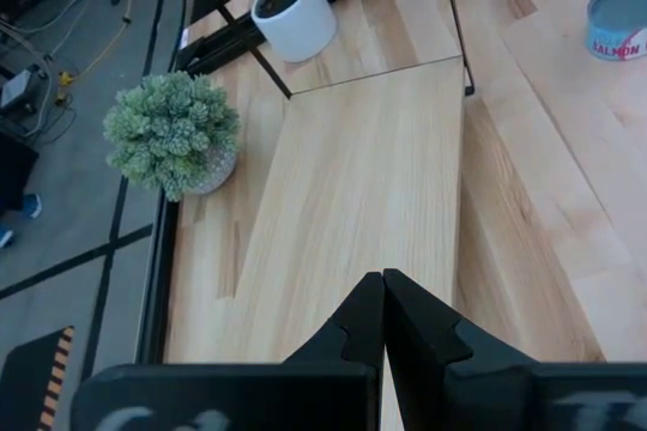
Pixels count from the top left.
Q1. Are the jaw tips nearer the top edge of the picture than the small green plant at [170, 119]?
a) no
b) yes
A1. a)

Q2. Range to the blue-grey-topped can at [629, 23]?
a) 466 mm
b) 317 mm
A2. b)

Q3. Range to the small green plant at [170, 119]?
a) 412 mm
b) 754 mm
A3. a)

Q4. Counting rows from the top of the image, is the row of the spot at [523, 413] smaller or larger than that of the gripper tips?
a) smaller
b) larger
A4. b)

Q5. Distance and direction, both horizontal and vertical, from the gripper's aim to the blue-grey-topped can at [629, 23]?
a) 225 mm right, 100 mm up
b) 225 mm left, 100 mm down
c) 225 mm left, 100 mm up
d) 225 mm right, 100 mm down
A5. a)

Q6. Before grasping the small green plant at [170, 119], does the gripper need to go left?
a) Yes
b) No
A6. a)

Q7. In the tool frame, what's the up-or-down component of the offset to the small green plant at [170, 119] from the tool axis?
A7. 16 mm up

